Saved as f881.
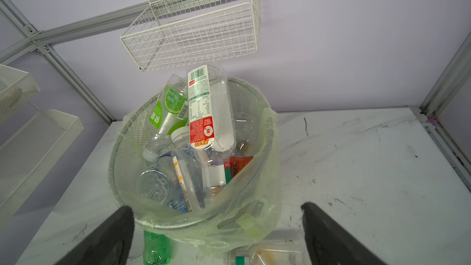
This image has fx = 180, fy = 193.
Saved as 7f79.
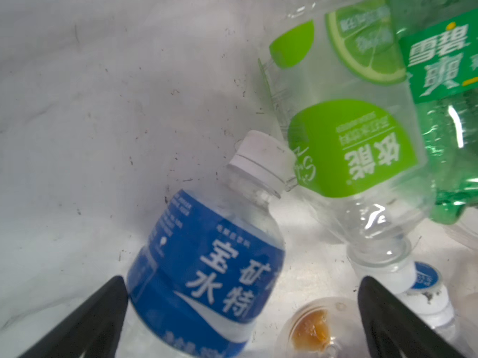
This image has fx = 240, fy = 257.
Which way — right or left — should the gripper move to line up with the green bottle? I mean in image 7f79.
right
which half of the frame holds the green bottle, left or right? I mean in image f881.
left
